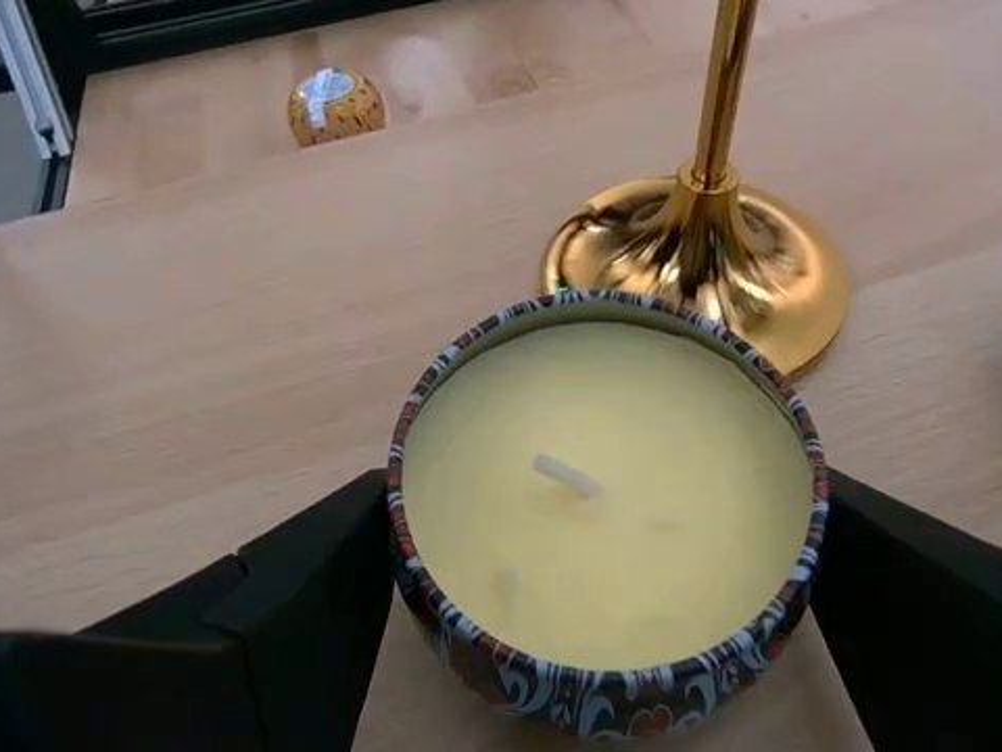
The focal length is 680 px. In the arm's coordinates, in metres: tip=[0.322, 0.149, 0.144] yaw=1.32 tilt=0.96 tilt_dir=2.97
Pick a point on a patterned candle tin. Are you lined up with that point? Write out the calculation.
Patterned candle tin: at (606, 502)
Where the gripper would land if lowered vertically: (589, 495)
Offset right in the image ~ 0.003 m
Offset up in the image ~ -0.007 m
Image right, in the arm's axes = (cos(yaw), sin(yaw)) = (cos(1.32), sin(1.32)) = (0.248, 0.969)
Image up, in the arm's axes = (-sin(yaw), cos(yaw)) = (-0.969, 0.248)
Move = offset right * image right + offset up * image up = 0.003 * (0.248, 0.969) + (-0.007) * (-0.969, 0.248) = (0.008, 0.001) m
Target = tip + move = (0.322, 0.149) + (0.008, 0.001) = (0.330, 0.150) m
Length of the move = sqrt(0.008**2 + 0.001**2) = 0.008 m
Lined up (within 0.02 m)? 0.008 < 0.02, so yes
